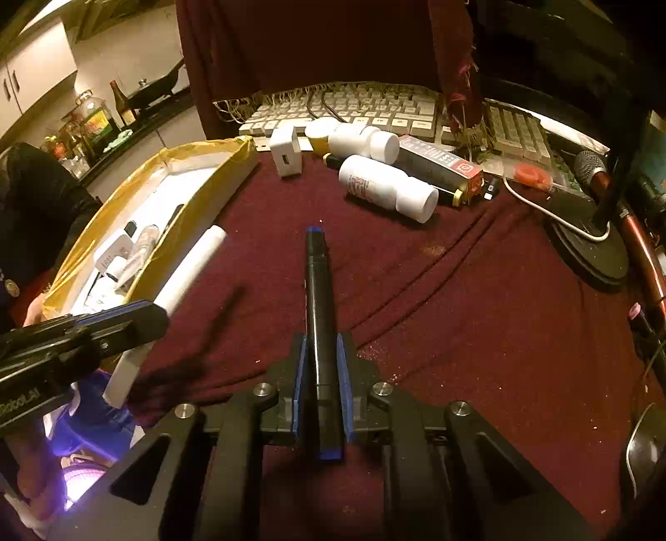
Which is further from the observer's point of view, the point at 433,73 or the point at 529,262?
the point at 433,73

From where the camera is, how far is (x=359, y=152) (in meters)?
0.202

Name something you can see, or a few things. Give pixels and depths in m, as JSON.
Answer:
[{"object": "matte black marker", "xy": [319, 316], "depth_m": 0.134}, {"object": "beige keyboard", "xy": [375, 110], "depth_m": 0.270}]

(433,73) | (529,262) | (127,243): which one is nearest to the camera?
(529,262)

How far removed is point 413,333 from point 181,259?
18.6cm

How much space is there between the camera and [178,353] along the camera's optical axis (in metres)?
0.153

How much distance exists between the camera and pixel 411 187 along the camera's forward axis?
17.0 centimetres

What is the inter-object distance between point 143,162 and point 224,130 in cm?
69.7

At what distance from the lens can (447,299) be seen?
0.142 metres

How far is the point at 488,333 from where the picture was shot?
12.2cm

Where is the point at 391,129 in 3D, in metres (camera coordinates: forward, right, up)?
(0.251, 0.079, 0.163)

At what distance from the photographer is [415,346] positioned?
12.9 cm

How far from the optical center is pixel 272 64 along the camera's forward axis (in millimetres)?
294

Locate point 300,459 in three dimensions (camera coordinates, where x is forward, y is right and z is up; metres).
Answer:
(0.104, -0.011, -0.093)

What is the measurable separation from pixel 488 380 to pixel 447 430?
0.070 m

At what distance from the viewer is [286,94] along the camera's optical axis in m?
0.335

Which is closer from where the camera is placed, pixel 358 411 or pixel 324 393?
pixel 358 411

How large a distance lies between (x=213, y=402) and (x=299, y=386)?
84 millimetres
